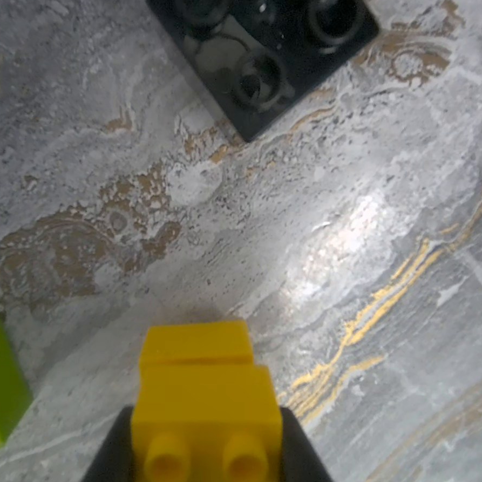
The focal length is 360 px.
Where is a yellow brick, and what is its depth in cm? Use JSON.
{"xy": [208, 416], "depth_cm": 7.5}
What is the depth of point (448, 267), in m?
0.11
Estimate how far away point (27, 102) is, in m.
0.10
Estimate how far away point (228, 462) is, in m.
0.07
